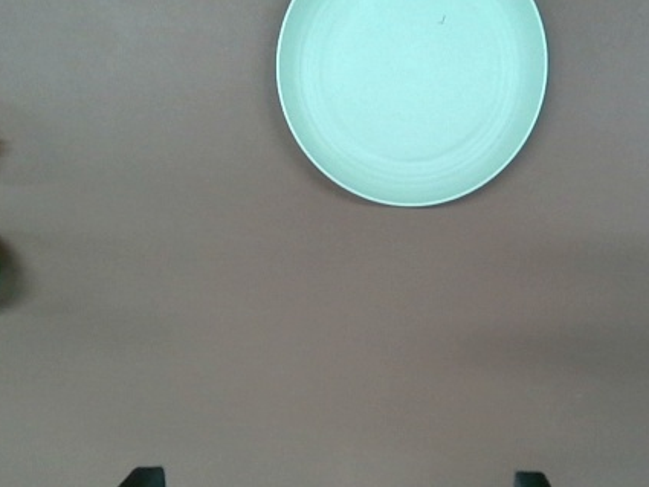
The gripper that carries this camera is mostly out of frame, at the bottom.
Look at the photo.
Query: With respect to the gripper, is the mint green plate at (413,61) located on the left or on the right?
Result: It's right for the mint green plate at (413,61).
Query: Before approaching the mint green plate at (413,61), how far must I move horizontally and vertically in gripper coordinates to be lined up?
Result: It's 3.9 centimetres right and 19.7 centimetres up.
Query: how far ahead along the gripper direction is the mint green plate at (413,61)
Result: 36.9 centimetres forward.
